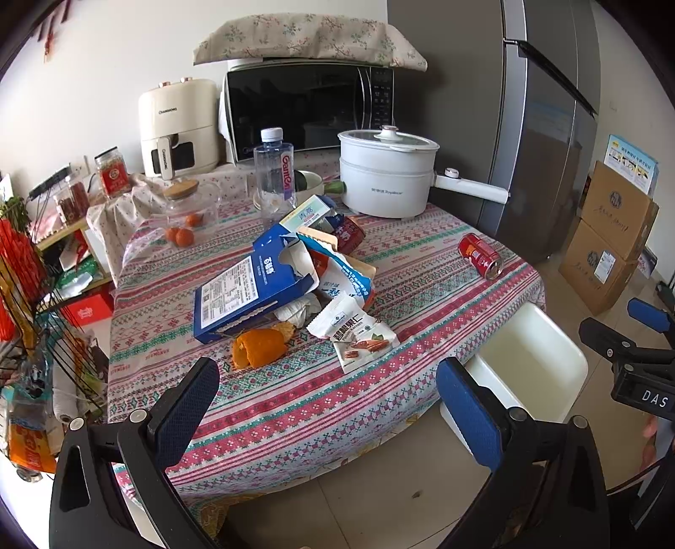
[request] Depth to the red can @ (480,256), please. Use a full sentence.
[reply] In camera coordinates, the red can @ (480,256) has a depth of 15.5 inches.
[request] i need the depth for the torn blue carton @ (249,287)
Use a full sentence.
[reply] The range from the camera to the torn blue carton @ (249,287) is 12.2 inches.
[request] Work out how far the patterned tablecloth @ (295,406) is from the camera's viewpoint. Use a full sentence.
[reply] The camera is separated from the patterned tablecloth @ (295,406) by 10.1 inches.
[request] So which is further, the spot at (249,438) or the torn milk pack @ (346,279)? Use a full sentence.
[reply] Out of the spot at (249,438) and the torn milk pack @ (346,279), the one further from the camera is the torn milk pack @ (346,279).
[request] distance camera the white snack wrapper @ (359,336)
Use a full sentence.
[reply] The distance from the camera to the white snack wrapper @ (359,336) is 12.5 inches.
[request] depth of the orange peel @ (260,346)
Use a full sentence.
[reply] The camera is separated from the orange peel @ (260,346) by 11.1 inches.
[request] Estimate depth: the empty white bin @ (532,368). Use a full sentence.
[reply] The distance between the lens and the empty white bin @ (532,368) is 17.2 inches.
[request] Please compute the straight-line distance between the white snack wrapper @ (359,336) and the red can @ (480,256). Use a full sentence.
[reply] The estimated distance from the red can @ (480,256) to the white snack wrapper @ (359,336) is 10.4 inches.
